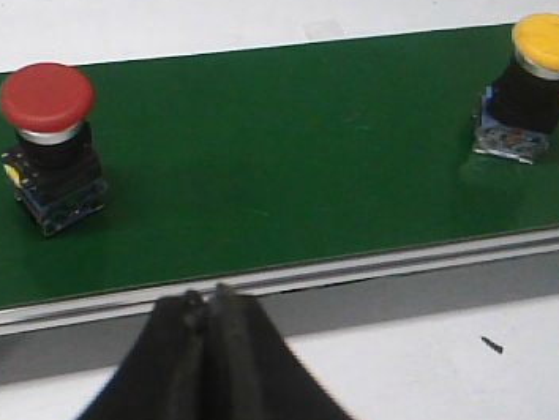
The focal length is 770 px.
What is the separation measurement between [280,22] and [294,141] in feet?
0.639

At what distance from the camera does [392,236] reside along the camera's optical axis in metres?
0.376

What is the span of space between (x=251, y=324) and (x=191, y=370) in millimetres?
13

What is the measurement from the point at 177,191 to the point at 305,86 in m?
0.106

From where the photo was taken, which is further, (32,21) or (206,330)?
(32,21)

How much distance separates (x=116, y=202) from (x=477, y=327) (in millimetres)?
207

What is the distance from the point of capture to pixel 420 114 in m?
0.430

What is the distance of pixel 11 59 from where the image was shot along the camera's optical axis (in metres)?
0.511

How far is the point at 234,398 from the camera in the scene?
8.8 cm

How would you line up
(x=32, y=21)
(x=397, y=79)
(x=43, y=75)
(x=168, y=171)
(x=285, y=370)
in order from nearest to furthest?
(x=285, y=370) < (x=43, y=75) < (x=168, y=171) < (x=397, y=79) < (x=32, y=21)

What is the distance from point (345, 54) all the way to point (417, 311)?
15.1 centimetres

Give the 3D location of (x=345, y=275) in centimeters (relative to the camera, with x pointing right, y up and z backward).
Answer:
(3.1, -3.1, -37.4)

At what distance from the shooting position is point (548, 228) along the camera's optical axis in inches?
15.46

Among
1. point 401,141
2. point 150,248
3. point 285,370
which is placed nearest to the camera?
point 285,370

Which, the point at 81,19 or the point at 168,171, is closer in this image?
the point at 168,171

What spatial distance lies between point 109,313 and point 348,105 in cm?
17.5

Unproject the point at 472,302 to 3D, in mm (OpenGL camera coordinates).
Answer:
(106, -50, -445)

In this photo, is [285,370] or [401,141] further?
[401,141]

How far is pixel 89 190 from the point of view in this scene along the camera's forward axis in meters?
0.344

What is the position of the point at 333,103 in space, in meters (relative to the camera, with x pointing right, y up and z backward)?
(0.030, 0.059, -0.427)

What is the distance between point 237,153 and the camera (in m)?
0.396

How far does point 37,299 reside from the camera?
329 millimetres

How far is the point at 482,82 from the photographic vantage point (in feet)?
1.480
